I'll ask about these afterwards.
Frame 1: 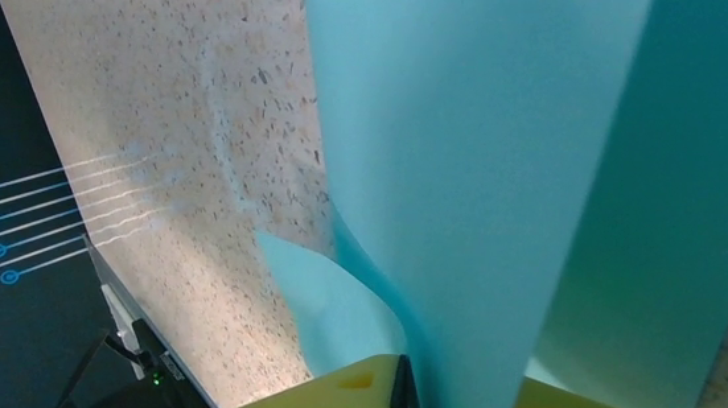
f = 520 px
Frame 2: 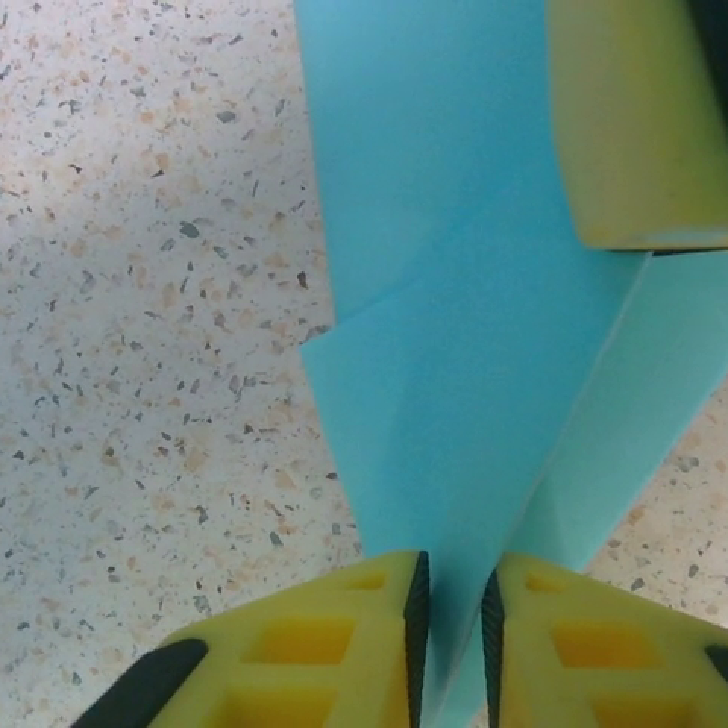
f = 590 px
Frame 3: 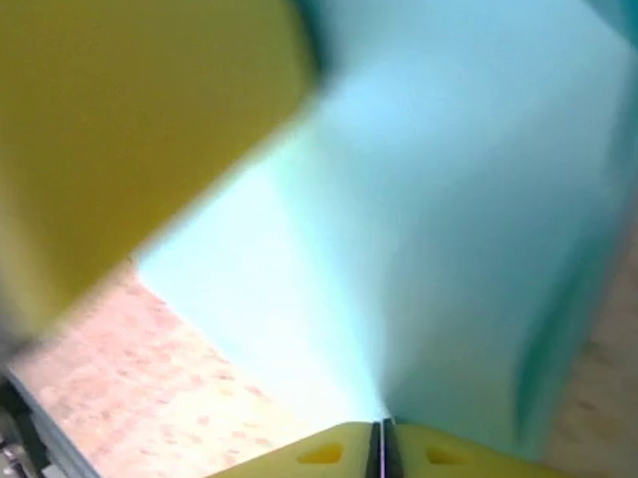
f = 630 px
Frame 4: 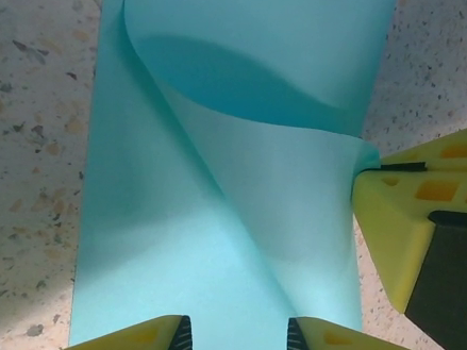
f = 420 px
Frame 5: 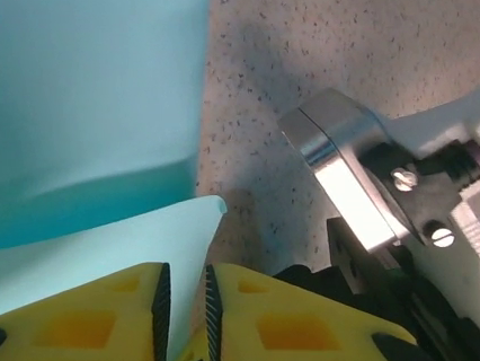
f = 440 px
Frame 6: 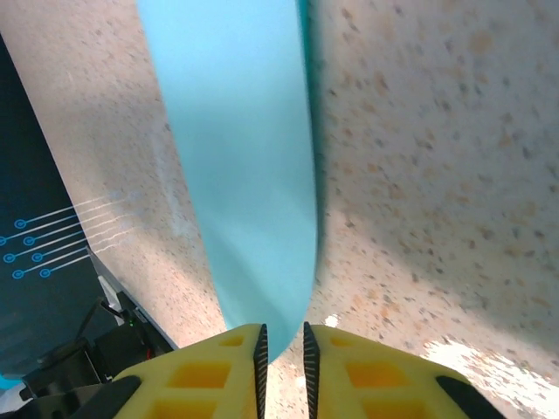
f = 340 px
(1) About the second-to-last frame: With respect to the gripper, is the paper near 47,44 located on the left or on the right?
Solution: Left
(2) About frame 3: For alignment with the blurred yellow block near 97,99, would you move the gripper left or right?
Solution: Left
